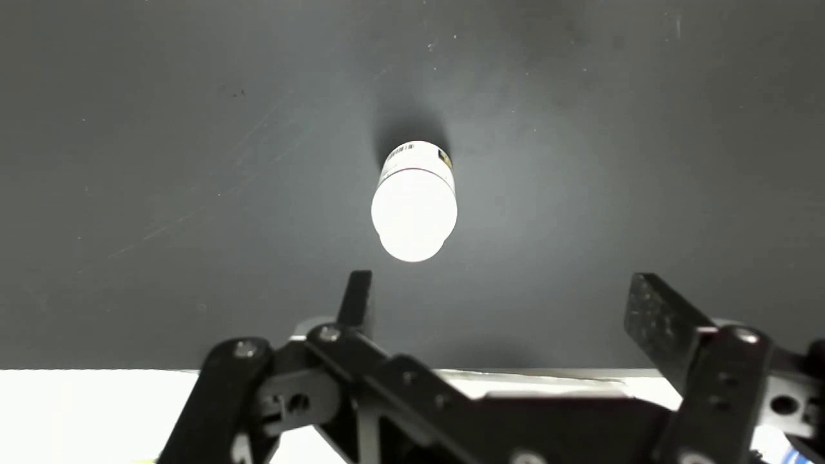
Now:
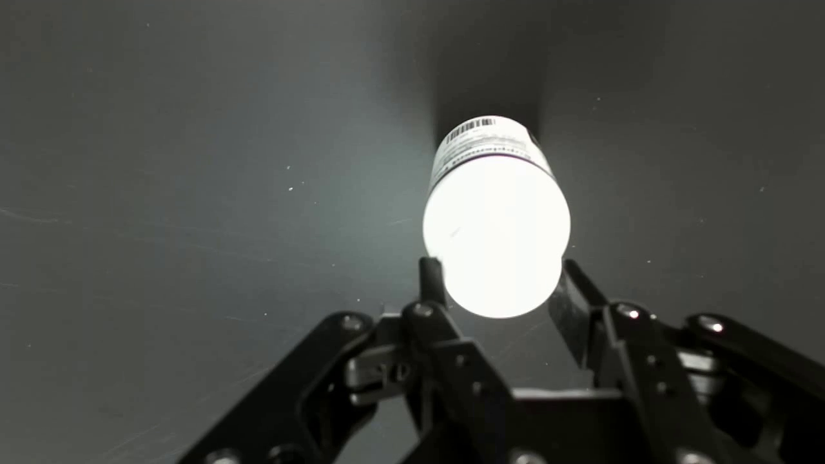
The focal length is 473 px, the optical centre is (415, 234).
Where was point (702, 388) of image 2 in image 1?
on the gripper
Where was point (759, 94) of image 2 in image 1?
out of view
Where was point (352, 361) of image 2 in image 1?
on the gripper
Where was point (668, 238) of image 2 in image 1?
out of view
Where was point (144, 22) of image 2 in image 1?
out of view
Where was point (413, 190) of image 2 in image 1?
out of view
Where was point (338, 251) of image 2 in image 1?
out of view
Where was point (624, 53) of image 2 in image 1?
out of view
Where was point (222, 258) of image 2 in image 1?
out of view
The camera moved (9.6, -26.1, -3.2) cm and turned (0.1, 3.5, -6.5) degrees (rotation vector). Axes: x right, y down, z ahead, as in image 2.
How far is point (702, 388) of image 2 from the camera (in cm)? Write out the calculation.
In image 1: it moves with the camera, so can't triangulate
Estimated depth ≈ 11.7 cm
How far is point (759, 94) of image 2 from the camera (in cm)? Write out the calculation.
In image 1: out of view, so can't triangulate
Estimated depth ≈ 24.2 cm
